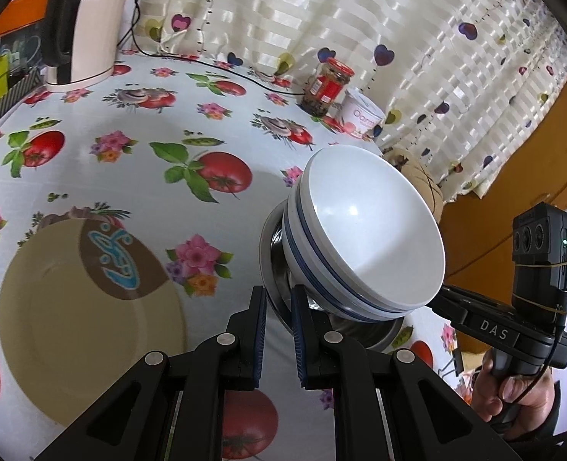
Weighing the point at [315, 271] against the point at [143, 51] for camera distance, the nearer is the point at [315, 271].
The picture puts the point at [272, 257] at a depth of 14 cm.
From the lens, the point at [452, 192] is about 80 cm away.
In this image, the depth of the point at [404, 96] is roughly 57 cm.
